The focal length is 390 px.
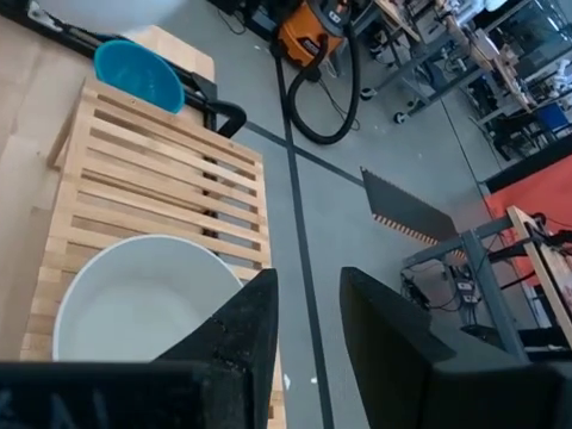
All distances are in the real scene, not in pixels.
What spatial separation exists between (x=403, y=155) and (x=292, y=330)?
2.48 m

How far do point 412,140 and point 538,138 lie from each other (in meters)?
2.30

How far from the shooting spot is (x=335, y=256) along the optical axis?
2339 mm

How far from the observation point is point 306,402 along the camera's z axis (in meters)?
1.72

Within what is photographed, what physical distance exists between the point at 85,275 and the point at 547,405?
0.29 metres

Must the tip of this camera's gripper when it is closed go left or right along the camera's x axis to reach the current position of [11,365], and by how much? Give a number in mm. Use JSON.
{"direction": "left", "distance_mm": 31}

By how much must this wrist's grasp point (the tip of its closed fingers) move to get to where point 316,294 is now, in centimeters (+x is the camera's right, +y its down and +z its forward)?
(15.4, 41.1, 196.1)

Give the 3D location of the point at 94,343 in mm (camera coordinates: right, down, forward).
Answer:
(-157, 106, 307)

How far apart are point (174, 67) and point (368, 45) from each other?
150.63 inches

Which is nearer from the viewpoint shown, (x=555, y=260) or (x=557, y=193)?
(x=555, y=260)

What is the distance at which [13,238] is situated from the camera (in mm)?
447

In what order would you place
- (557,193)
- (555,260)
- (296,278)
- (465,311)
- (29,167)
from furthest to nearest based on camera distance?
(557,193) > (465,311) > (555,260) > (296,278) > (29,167)

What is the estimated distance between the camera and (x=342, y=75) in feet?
11.45

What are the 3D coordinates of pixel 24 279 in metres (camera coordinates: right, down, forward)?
(-0.308, 0.076, 0.437)

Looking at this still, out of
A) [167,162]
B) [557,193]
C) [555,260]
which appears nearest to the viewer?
[167,162]

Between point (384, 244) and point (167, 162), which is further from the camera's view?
point (384, 244)

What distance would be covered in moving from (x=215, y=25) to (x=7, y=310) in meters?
2.56

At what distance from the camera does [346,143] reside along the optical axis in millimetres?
3080

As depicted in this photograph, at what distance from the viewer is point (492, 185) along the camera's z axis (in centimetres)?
497.5

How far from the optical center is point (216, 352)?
0.196ft

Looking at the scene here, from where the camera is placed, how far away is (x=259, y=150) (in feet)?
7.52

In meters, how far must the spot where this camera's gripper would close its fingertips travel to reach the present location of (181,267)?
0.26

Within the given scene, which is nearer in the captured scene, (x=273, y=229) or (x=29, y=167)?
(x=29, y=167)

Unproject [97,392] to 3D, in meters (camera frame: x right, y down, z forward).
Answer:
(-0.017, 0.016, 0.034)

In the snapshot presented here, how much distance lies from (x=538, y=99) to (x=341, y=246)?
4006 millimetres

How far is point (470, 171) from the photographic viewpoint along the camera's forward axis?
16.545ft

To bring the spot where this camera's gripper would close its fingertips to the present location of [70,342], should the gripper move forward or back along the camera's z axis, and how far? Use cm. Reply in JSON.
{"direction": "forward", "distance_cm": 17.4}
